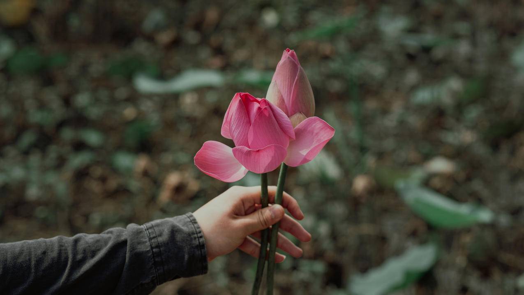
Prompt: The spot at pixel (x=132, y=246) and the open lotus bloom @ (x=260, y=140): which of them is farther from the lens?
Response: The spot at pixel (x=132, y=246)

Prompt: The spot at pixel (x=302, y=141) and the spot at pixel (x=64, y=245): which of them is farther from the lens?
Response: The spot at pixel (x=64, y=245)

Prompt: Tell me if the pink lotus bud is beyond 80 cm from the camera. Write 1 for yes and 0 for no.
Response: 1

